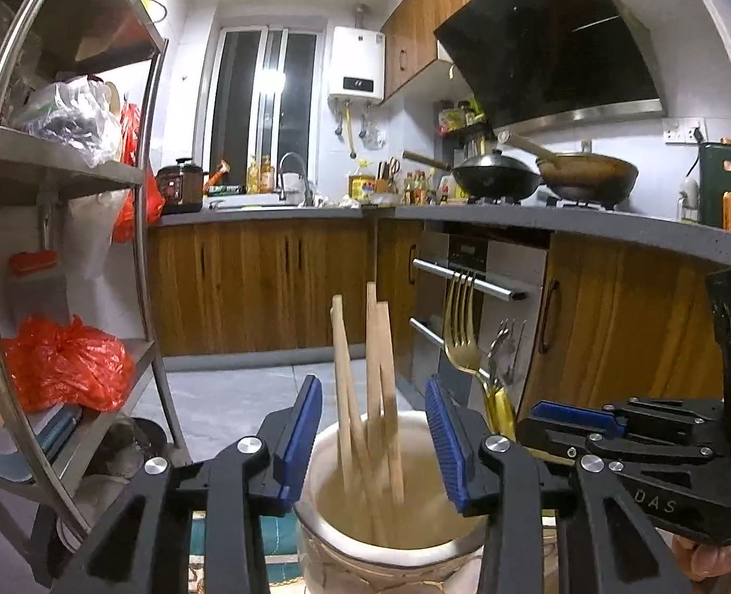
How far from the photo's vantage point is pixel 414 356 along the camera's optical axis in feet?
3.990

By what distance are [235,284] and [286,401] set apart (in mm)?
596

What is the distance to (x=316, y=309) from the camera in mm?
1584

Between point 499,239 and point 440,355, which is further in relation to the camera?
point 440,355

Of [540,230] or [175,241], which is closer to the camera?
[540,230]

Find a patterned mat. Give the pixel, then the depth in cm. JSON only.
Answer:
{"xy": [279, 537], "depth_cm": 19.1}

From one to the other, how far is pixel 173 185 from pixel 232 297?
0.647m

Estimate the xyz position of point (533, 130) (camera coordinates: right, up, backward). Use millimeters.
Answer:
(722, 730, -1115)

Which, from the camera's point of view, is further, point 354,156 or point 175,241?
point 354,156

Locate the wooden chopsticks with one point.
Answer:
(369, 382)

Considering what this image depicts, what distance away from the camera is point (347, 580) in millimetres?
81

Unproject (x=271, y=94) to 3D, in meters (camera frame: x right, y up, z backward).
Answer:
(-0.658, 1.419, -1.849)

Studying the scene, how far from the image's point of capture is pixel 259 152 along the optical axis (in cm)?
193.3

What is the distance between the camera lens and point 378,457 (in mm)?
132

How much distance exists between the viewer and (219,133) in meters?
1.815

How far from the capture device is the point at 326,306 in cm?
159.5

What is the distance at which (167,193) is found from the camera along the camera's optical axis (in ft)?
4.272

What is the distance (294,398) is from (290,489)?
4.442 feet

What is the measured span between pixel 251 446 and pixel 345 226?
4.934ft
